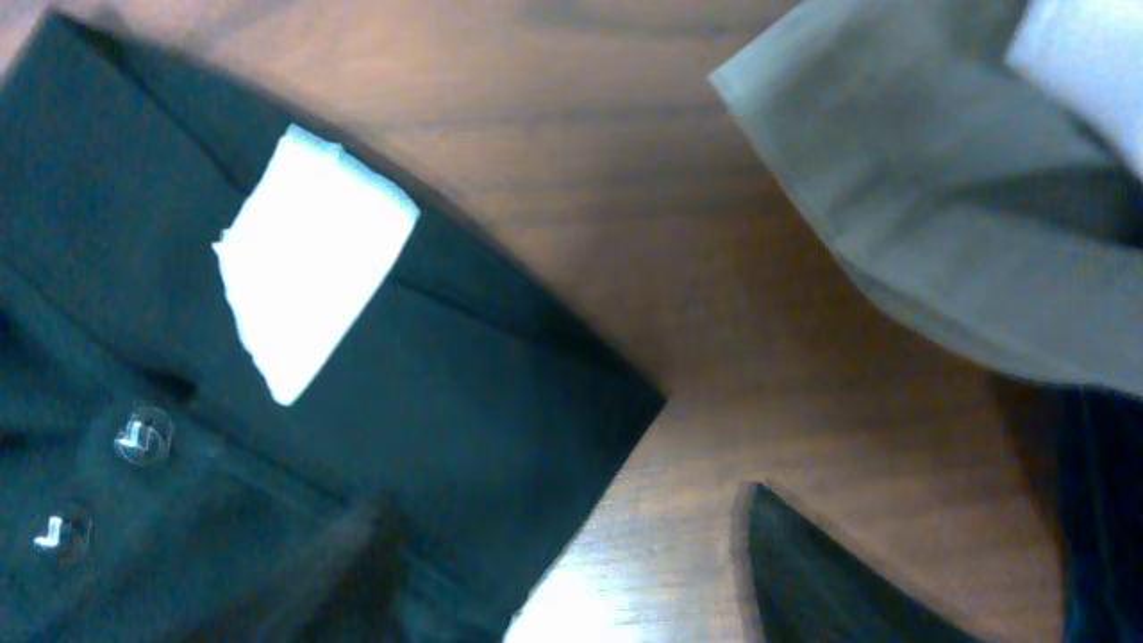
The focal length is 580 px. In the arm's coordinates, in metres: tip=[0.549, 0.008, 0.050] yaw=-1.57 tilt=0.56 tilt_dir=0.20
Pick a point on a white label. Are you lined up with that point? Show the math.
White label: pixel (308, 249)
Where the gripper would land: (593, 479)
Offset right in the image ≈ -0.078 m
Offset up in the image ≈ 0.061 m
Image right, in the arm's axes = (cos(yaw), sin(yaw)) = (cos(-1.57), sin(-1.57)) = (0.001, -1.000)
Image up, in the arm's axes = (-sin(yaw), cos(yaw)) = (1.000, 0.001)
Move = offset right × image right + offset up × image up = -0.078 × (0.001, -1.000) + 0.061 × (1.000, 0.001) = (0.061, 0.078) m
New position = tip + move = (0.549, 0.008) + (0.061, 0.078) = (0.610, 0.086) m
Length of the move = √(0.061² + 0.078²) = 0.099 m
Lined up (within 0.02 m)? 0.099 ≥ 0.02, so no
